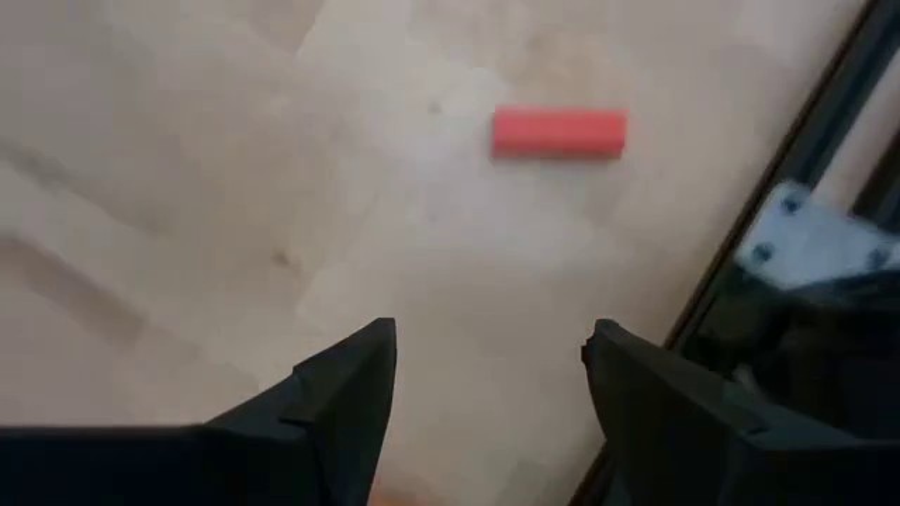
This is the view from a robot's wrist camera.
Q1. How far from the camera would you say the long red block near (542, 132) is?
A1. ~269 millimetres

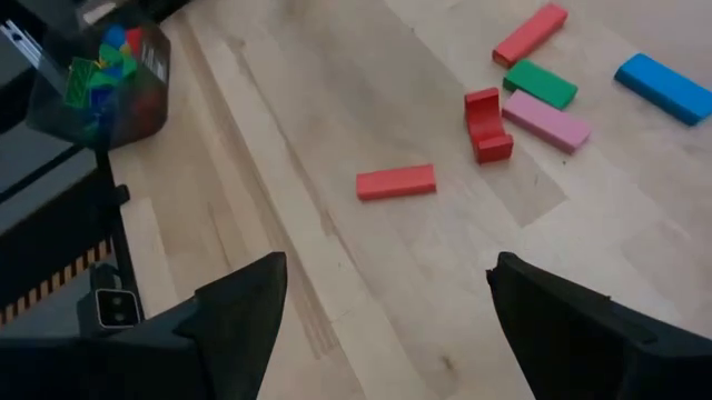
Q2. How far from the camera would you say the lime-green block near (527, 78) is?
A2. ~340 millimetres

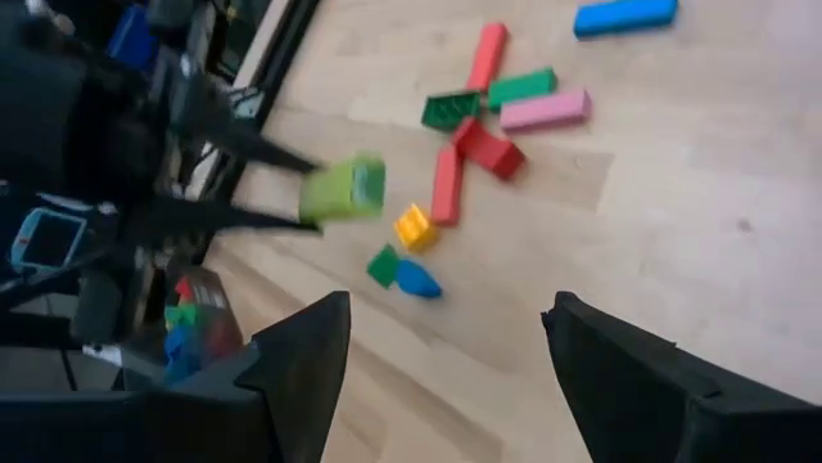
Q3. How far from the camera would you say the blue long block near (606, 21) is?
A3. ~346 millimetres

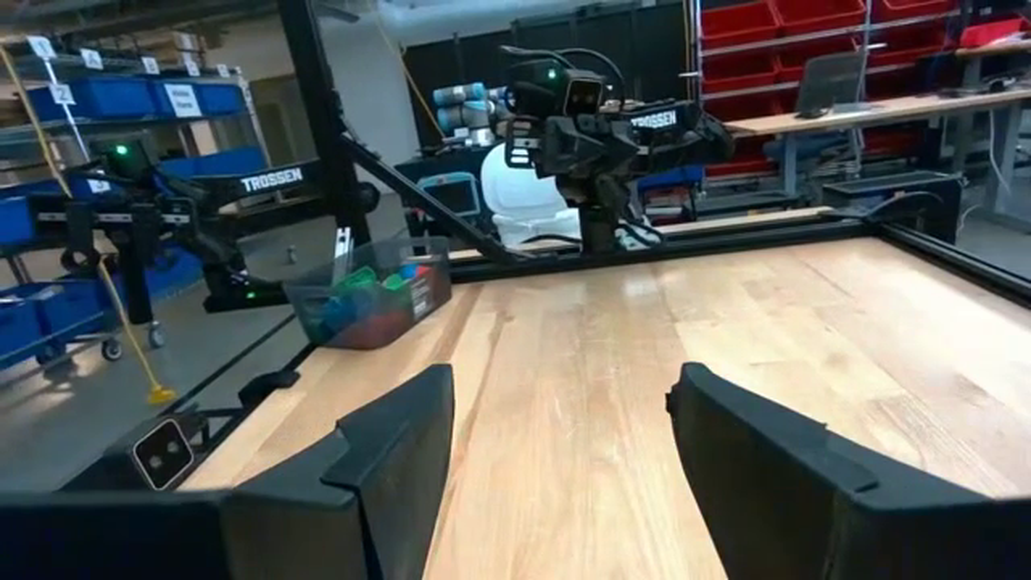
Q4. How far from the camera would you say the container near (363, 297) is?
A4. ~602 millimetres

